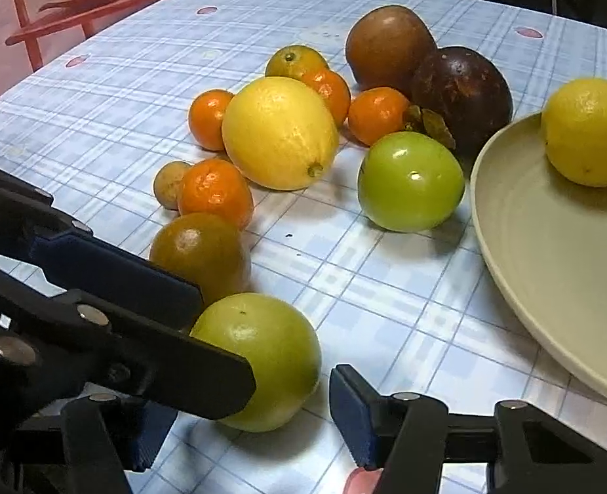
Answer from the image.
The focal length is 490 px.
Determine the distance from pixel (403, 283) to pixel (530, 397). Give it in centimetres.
7.4 centimetres
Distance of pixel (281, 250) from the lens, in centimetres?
23.1 centimetres
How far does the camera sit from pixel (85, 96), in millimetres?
393 millimetres
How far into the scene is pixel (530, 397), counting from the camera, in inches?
6.4 inches
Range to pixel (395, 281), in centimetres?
21.0 centimetres
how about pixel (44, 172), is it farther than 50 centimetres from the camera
Nope
